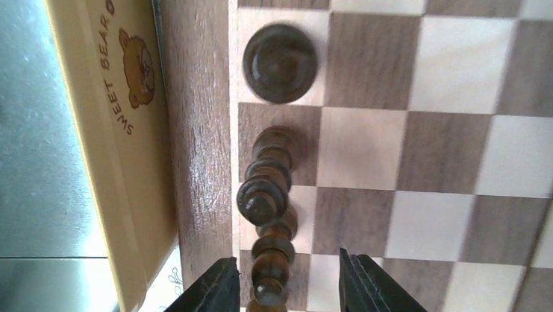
**what depth is the spot at [252, 97] at
Measure in centimeters. Digits only.**
11

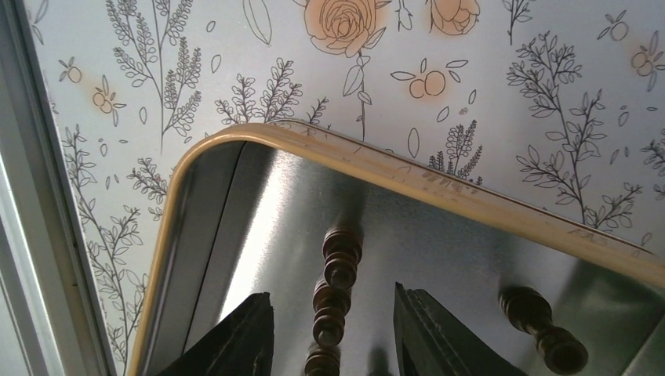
**what depth is the spot at [92, 72] at
Measure in centimeters. Digits only.**
13

